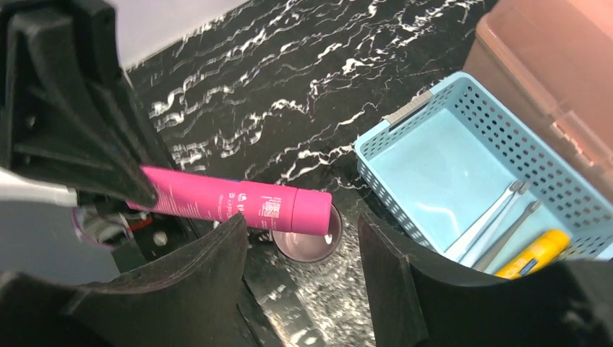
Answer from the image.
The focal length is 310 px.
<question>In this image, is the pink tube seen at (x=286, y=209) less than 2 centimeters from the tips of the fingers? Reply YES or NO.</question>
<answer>NO</answer>
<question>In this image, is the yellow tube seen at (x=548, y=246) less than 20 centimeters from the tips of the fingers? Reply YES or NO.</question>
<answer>NO</answer>
